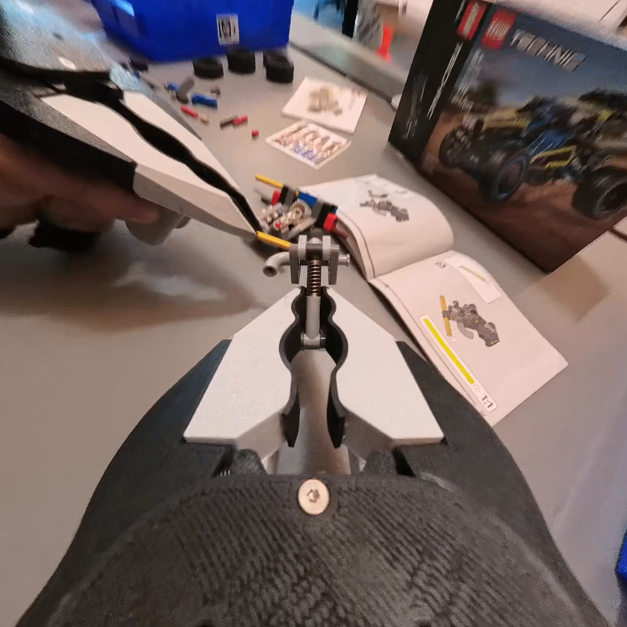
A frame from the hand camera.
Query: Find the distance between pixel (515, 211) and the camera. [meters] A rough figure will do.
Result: Around 0.26 meters.
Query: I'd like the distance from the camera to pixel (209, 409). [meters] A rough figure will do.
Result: Depth: 0.07 meters.
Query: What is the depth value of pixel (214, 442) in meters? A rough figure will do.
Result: About 0.06 meters from the camera.
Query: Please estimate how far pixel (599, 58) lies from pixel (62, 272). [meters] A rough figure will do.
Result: Around 0.41 meters, point to point.
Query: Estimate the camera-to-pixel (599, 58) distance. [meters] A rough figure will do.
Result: It's roughly 0.18 meters from the lens.
